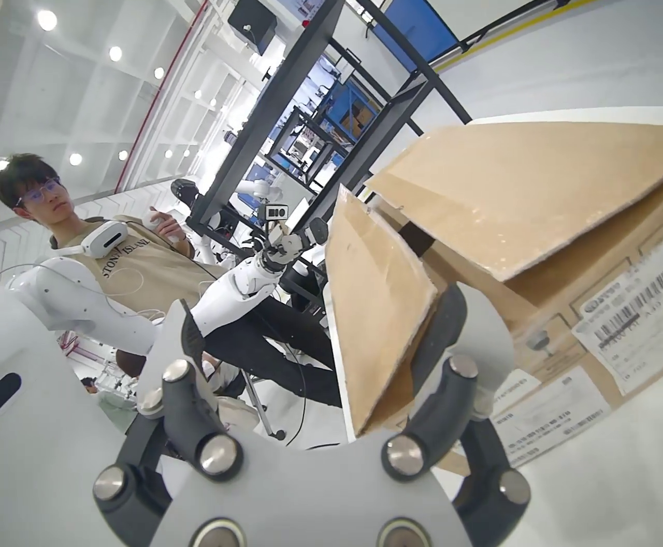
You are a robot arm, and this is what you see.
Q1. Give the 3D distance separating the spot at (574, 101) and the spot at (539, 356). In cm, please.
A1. Approximately 164.2 centimetres.

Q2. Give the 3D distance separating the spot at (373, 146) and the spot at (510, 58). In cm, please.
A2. Approximately 196.7 centimetres.

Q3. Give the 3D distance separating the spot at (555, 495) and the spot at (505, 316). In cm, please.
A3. Approximately 17.1 centimetres.

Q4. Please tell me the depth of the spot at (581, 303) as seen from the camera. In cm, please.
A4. The depth is 12.1 centimetres.

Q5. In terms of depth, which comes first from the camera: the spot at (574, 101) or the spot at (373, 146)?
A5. The nearer one is the spot at (373, 146).

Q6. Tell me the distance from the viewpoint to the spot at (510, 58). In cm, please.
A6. That's 167.8 centimetres.

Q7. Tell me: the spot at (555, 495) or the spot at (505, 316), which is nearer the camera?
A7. Should be the spot at (505, 316).

